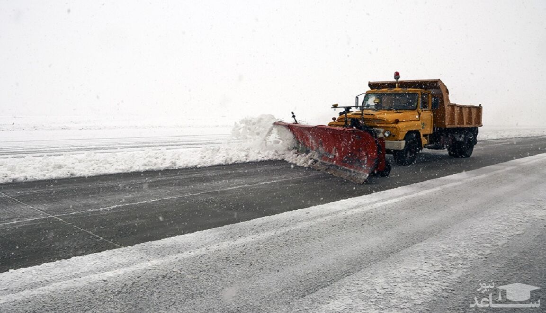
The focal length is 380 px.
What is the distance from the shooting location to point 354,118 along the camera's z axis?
10.4m

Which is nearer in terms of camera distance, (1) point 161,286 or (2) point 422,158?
(1) point 161,286

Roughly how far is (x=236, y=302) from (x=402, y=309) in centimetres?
125

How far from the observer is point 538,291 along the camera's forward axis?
10.4 feet

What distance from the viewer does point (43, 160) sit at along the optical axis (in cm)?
981

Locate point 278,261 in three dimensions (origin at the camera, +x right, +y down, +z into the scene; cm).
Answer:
(5, 103, 375)

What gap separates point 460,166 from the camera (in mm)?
11219

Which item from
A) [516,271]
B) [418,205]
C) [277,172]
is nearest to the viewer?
[516,271]

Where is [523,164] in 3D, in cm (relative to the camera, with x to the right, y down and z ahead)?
(747, 23, 1135)

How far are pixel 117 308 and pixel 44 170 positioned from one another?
7.62 m

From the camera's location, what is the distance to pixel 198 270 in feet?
11.6

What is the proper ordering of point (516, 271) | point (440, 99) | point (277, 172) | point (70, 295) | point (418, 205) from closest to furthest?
point (70, 295), point (516, 271), point (418, 205), point (277, 172), point (440, 99)

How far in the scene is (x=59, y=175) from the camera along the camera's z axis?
8719 mm

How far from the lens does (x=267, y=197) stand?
22.4 ft

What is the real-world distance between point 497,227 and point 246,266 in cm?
346

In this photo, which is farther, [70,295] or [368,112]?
[368,112]

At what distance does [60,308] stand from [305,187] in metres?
5.43

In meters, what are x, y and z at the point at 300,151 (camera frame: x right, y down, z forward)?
(0.83, -0.16, 11.46)

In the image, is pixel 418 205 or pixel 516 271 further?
pixel 418 205

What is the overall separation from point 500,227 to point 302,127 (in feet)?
20.8

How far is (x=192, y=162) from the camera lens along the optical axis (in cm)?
1092

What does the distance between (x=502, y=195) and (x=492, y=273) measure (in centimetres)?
408

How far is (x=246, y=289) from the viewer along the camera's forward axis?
3.14 meters
